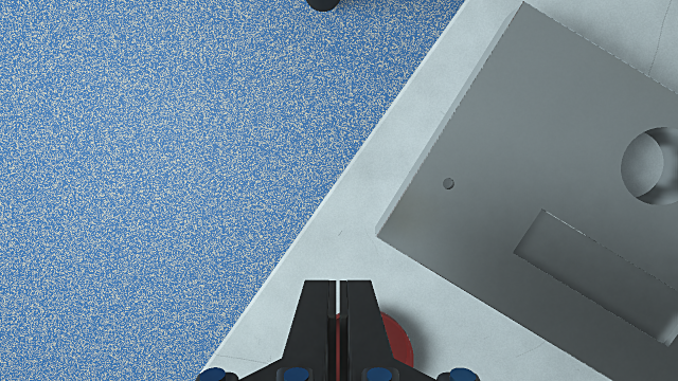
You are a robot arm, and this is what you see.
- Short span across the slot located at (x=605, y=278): 3 centimeters
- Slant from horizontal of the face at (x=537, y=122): 0 deg
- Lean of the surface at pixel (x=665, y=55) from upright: 90 deg
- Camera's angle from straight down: 6 deg
